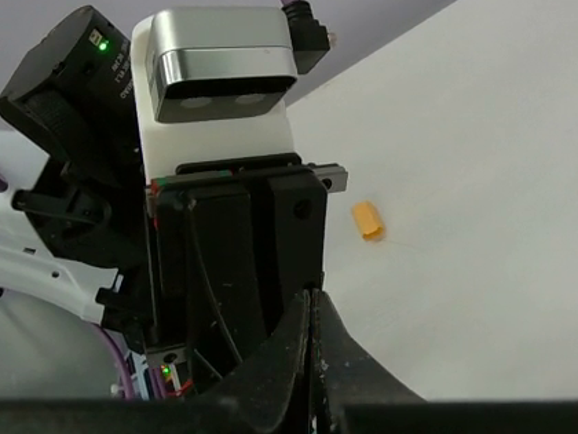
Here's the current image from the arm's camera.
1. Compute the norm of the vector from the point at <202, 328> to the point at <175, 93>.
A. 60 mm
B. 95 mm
B
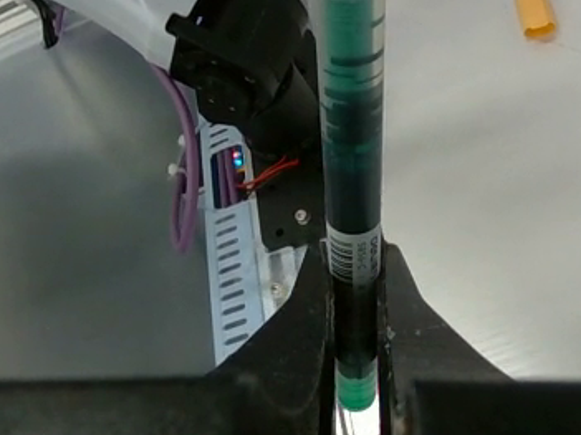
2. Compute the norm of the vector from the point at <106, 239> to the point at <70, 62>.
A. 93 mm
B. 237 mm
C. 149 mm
B
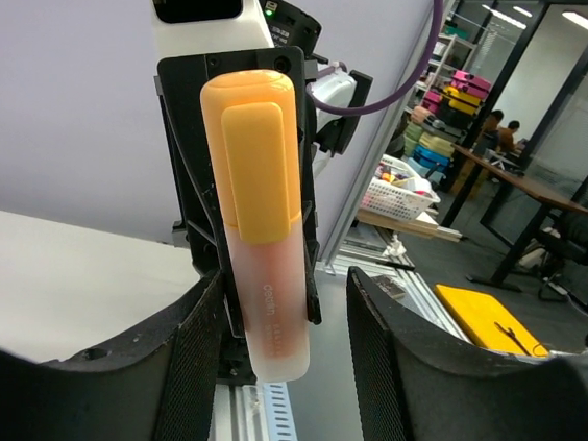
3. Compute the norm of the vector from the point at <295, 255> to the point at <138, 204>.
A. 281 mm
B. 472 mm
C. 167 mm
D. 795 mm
D
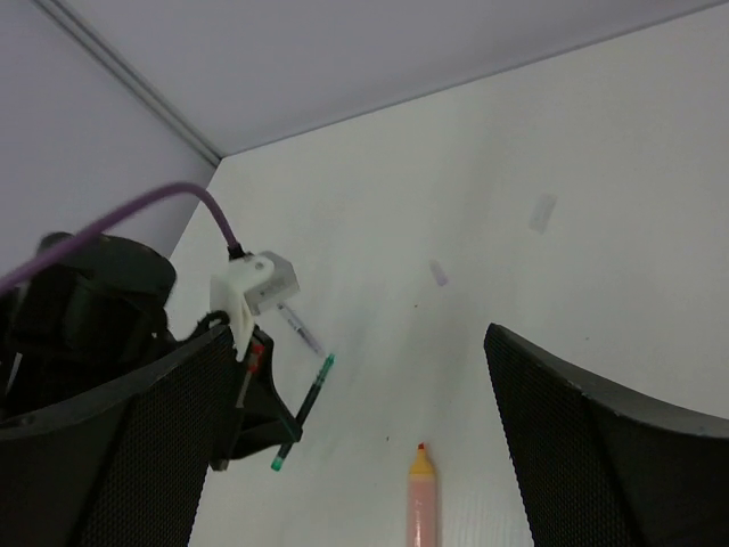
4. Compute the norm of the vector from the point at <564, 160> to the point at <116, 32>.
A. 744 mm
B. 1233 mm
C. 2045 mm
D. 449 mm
A
